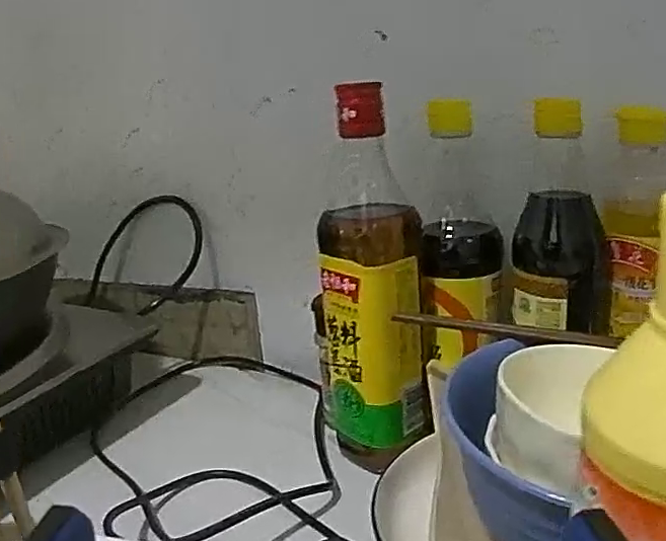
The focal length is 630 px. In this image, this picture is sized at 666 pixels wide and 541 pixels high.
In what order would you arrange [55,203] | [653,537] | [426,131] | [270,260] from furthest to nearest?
[55,203]
[270,260]
[426,131]
[653,537]

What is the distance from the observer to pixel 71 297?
70.5 centimetres

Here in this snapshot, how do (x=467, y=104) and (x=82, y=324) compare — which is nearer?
(x=467, y=104)

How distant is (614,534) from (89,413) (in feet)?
1.63

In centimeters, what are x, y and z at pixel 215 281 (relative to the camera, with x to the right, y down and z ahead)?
(-11.9, 1.0, 62.2)

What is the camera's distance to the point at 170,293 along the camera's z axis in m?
0.60

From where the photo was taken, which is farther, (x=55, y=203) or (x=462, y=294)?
(x=55, y=203)

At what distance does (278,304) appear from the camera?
1.945 feet

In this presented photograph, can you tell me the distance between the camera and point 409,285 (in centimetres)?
39.6

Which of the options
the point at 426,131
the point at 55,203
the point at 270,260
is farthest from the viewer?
the point at 55,203

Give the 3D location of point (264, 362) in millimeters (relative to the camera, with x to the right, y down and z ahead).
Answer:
(-70, 92, 622)

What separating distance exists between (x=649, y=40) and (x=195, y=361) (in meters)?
0.52

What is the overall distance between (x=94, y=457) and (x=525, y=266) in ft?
1.21

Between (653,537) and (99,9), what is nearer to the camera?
(653,537)

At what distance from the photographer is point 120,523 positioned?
39.0 centimetres

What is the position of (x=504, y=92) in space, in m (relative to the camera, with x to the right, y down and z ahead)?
(0.126, -0.134, 0.438)

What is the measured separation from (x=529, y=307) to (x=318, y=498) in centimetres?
19.2

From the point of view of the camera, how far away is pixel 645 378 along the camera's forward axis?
0.11 m

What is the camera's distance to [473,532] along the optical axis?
0.29 meters

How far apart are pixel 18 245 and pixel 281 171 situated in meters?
0.23

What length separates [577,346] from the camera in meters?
0.33

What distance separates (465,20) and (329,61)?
0.12m

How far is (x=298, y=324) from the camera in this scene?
59.0 cm
